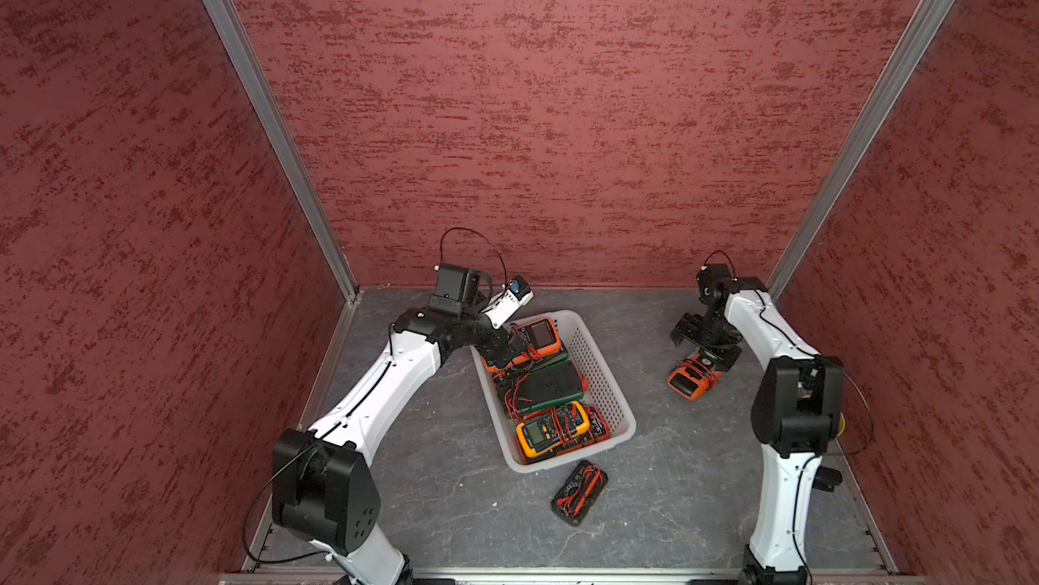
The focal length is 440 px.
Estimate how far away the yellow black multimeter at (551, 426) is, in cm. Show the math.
True size ≈ 14.6 cm
Edges: (518, 443), (584, 410)
Apparent size = sqrt((584 - 518)^2 + (443 - 410)^2) = 74 px
Depth = focal length * true size / apparent size = 440 * 14.6 / 74 = 86.8 cm
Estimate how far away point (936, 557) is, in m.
0.759
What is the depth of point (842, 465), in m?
0.972
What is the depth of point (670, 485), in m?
0.891
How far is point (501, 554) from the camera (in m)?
0.808
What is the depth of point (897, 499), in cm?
84.6
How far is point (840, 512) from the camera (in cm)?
86.4
